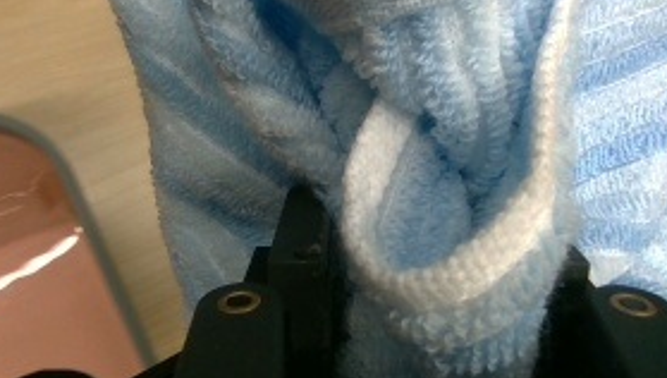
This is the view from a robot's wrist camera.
Work out how far point 586,104 is from the camera's viewpoint.
9 cm.
Of point 32,211 and point 393,209, which sits deeper in the scene?
Point 32,211.
Camera distance of point 574,314?
7 cm.
Which of these is closer to the viewer: point 49,360 or point 512,307?
Point 512,307.
What's the camera depth reading for point 27,218?
29 cm.
How far from point 32,211 is point 49,360?
8 cm.
